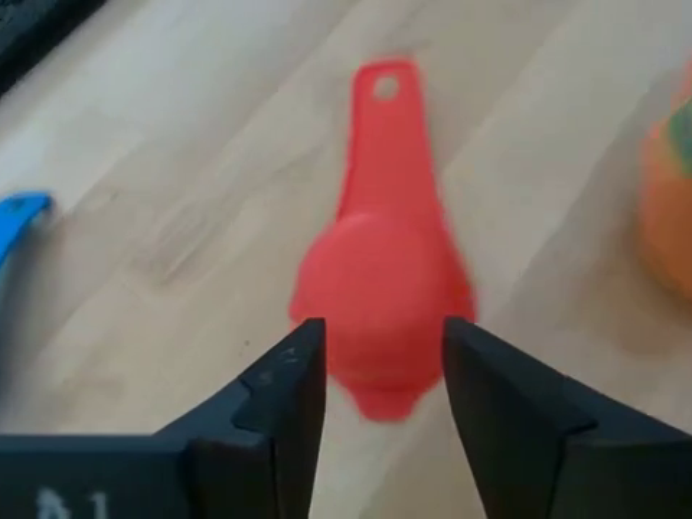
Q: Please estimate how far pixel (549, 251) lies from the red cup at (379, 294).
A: about 65mm
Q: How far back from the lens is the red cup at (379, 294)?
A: about 143mm
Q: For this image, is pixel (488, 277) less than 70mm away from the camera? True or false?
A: false
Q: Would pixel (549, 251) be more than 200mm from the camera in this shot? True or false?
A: false
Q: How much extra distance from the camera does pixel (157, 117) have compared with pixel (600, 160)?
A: about 64mm
